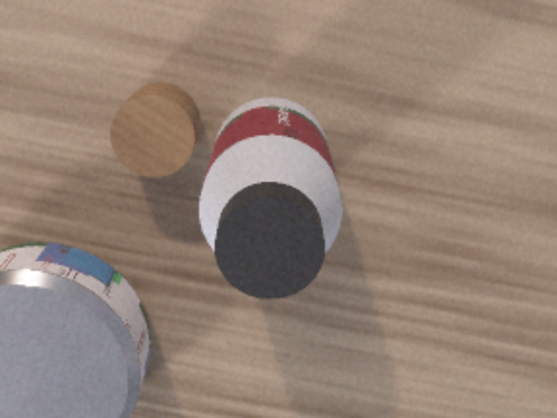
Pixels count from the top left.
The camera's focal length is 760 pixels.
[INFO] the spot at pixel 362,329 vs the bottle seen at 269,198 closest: The bottle seen at 269,198
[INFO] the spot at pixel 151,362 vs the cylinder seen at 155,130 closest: The cylinder seen at 155,130
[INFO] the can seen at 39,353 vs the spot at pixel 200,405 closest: The can seen at 39,353
